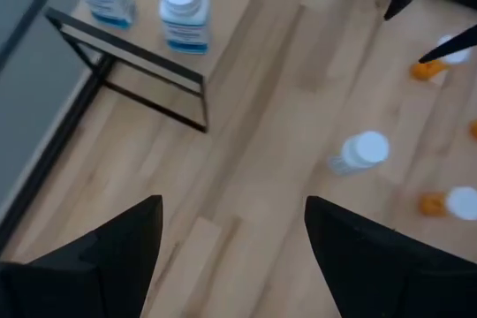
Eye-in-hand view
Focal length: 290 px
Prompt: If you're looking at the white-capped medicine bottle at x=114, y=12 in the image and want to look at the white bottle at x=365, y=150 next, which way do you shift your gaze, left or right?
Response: right

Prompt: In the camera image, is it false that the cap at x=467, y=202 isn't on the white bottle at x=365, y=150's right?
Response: yes

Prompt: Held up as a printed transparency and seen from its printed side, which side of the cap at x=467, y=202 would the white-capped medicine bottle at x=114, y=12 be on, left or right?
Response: left

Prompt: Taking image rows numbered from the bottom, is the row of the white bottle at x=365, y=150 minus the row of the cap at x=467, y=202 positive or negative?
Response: positive

